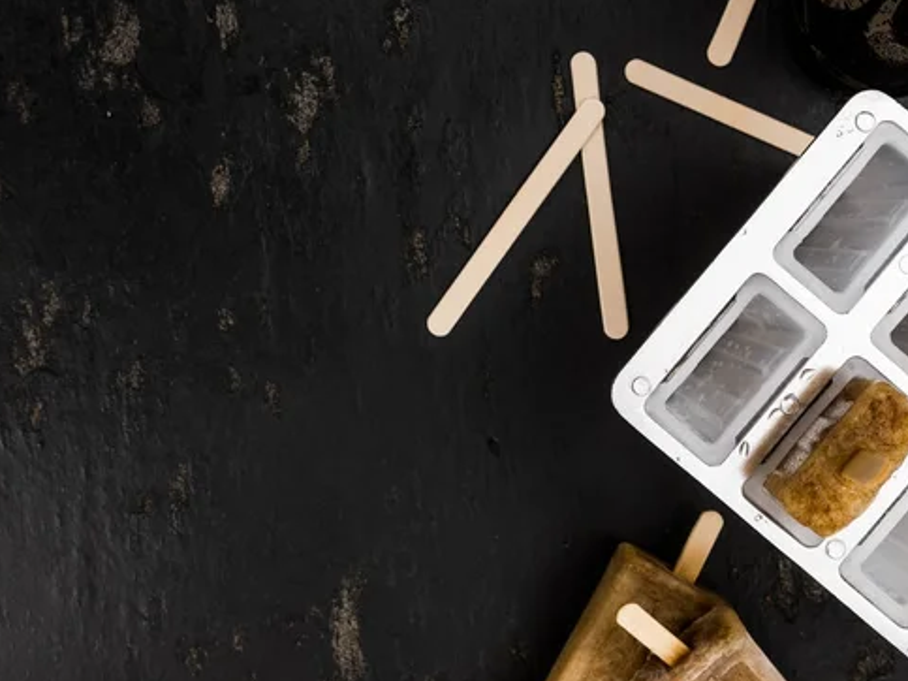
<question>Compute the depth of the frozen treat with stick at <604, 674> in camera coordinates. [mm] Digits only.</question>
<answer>607</answer>
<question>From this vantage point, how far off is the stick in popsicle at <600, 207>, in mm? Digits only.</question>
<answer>634</answer>
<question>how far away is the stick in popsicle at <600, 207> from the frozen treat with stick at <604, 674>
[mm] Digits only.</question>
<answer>183</answer>
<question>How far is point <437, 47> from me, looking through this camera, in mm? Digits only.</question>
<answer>632</answer>
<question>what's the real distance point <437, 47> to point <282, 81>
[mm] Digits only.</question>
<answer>63</answer>
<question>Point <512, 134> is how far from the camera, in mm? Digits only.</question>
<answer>634</answer>
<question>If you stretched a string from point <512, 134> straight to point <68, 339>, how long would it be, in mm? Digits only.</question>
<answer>195</answer>
